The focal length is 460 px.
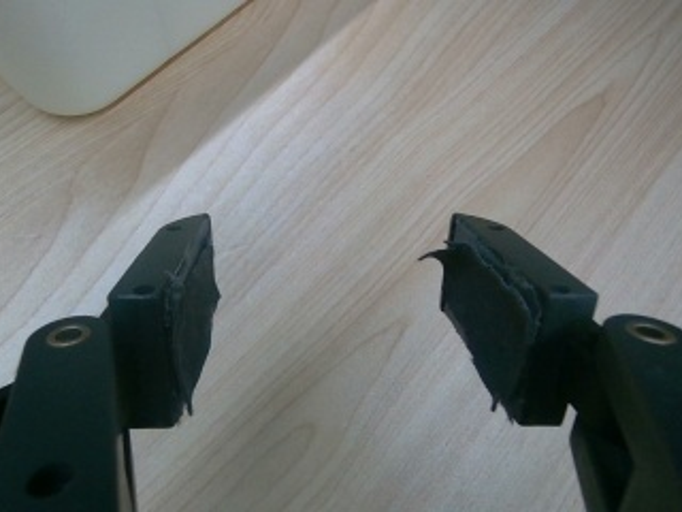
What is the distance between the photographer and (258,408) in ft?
0.500

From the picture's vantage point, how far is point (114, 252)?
0.543ft

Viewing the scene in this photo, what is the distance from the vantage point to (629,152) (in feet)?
0.682

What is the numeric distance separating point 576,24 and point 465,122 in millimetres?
86

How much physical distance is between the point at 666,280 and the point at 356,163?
0.127 metres

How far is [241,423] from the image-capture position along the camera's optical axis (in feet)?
0.492

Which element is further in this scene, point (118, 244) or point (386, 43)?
point (386, 43)

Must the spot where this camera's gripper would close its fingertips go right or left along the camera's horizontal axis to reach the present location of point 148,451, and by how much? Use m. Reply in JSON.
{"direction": "left", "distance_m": 0.057}

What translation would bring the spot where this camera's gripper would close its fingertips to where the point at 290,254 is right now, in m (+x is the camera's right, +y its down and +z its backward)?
(-0.014, 0.004, -0.065)

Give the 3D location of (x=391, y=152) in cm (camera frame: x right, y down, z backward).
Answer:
(2.0, -4.3, -19.5)

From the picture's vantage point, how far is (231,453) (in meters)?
0.147

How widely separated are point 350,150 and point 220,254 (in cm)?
6.9

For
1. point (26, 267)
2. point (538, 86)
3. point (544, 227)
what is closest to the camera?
point (26, 267)

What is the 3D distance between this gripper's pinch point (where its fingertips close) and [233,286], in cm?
7.0

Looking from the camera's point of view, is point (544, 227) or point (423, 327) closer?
point (423, 327)

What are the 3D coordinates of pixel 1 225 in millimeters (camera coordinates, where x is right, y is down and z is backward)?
(-129, -12, -164)

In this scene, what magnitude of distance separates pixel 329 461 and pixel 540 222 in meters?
0.122

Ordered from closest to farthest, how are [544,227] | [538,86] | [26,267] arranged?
[26,267] → [544,227] → [538,86]

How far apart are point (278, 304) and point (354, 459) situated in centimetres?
5.8

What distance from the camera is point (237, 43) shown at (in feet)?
0.679

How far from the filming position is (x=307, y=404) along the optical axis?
0.508 ft

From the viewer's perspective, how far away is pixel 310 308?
0.167 meters

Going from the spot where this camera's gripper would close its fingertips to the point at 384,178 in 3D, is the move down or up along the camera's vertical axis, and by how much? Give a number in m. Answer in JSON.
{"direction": "up", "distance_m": 0.027}

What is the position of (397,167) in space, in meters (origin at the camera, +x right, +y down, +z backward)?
(0.023, -0.036, -0.192)

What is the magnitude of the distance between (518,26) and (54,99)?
21.0 cm

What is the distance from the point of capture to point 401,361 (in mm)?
164

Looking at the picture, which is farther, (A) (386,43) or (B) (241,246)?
(A) (386,43)
